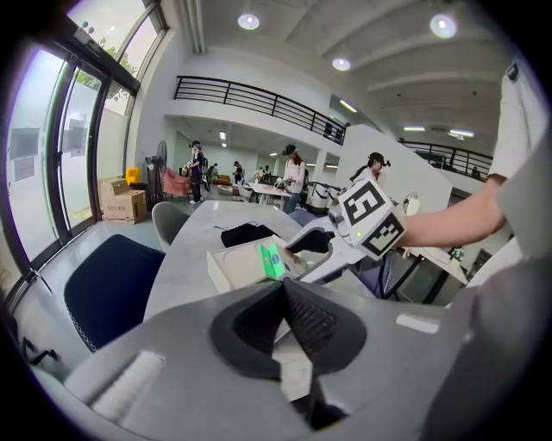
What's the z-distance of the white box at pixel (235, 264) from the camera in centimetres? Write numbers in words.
thirty centimetres
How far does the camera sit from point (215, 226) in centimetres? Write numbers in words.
sixty-one centimetres
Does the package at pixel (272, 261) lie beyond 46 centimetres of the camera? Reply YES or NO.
NO
